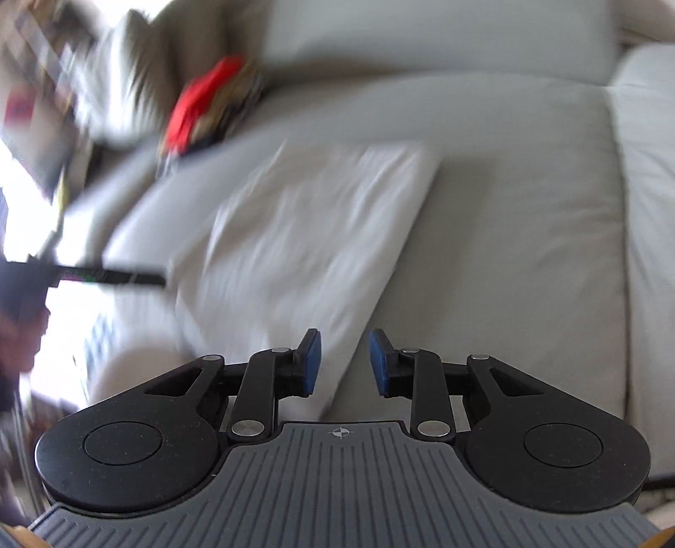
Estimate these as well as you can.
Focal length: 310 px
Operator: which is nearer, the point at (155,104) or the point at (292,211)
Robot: The point at (292,211).
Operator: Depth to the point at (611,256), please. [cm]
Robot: 18.9 centimetres.
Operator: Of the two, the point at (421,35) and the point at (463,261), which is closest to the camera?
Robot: The point at (463,261).
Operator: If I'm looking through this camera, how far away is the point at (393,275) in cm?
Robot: 25.6 centimetres.
